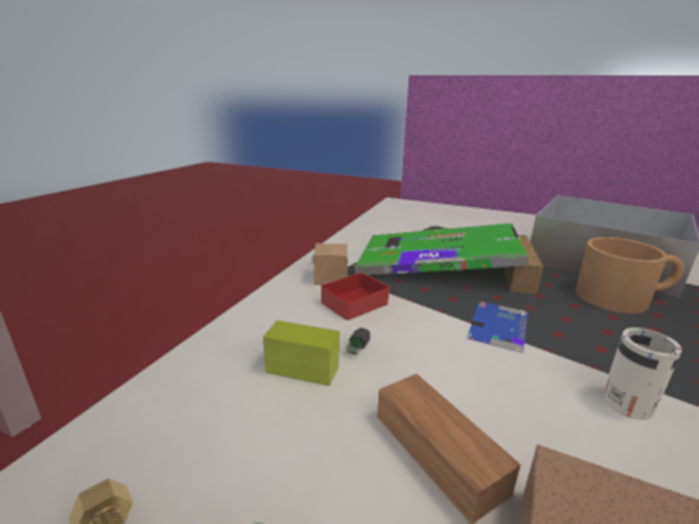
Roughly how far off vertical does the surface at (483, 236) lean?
79°

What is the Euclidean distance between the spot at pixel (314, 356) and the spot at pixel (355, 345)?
5.5 centimeters

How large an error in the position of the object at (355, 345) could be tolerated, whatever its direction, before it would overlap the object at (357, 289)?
3.3 centimeters

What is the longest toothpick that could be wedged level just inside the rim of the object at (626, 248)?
7.1 centimeters

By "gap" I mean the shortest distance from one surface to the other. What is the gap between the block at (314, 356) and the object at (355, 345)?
1.6 centimeters

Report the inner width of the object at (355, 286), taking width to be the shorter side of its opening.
4.9 centimeters

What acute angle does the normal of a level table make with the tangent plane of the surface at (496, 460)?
90°

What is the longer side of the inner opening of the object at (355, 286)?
6.1 centimeters

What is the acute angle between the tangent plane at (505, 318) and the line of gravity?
90°

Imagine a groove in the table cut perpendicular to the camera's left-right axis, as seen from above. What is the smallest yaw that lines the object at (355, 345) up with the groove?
22°

